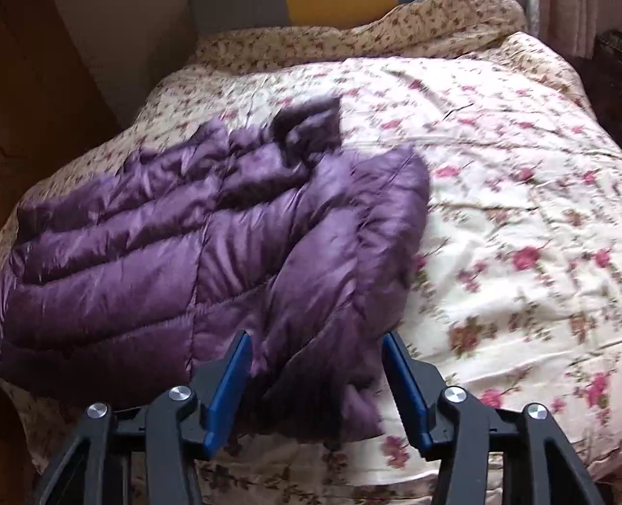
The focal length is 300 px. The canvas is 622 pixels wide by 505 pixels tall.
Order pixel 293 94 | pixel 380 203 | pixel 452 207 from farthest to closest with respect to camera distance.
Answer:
pixel 293 94
pixel 452 207
pixel 380 203

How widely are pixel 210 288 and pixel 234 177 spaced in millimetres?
83

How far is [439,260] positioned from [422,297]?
36mm

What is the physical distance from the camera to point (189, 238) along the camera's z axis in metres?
0.18

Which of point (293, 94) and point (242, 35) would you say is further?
point (242, 35)

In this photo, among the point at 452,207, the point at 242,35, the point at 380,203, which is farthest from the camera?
the point at 242,35

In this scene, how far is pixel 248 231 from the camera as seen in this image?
172mm

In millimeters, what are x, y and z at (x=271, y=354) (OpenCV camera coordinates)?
(-20, 50, 136)

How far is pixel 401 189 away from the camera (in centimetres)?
18.7

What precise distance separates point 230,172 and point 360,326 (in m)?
0.14

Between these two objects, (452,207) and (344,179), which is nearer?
(344,179)

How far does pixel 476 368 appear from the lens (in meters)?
0.16

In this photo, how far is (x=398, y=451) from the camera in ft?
0.44

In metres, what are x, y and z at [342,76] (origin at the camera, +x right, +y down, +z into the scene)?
(0.055, -0.321, 0.463)

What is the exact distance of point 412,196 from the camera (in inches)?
7.37

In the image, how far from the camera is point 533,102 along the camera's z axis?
31.7 centimetres

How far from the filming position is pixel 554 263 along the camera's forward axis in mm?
177

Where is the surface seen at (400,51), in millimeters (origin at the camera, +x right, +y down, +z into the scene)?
(312, -716, 829)

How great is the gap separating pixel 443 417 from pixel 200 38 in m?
1.27

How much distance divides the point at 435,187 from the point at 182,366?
0.25m

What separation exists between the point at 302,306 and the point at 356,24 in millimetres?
1078

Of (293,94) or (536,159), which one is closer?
(536,159)

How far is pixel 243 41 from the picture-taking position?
855 millimetres
